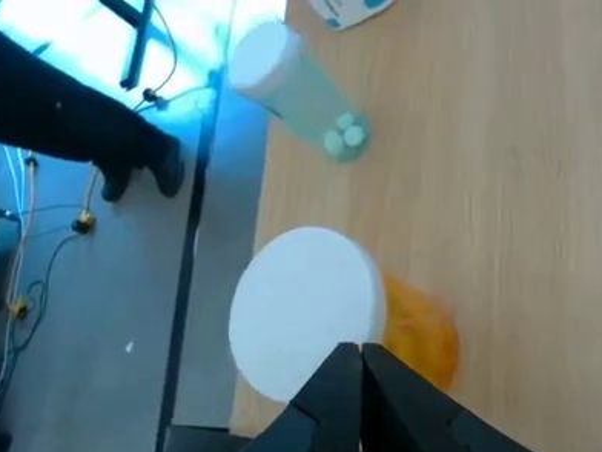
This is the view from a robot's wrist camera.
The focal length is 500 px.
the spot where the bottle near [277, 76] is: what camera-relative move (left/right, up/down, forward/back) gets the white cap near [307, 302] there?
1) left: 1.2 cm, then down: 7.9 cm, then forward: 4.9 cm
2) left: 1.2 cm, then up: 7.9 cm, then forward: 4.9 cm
2)

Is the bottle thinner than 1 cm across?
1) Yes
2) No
2)

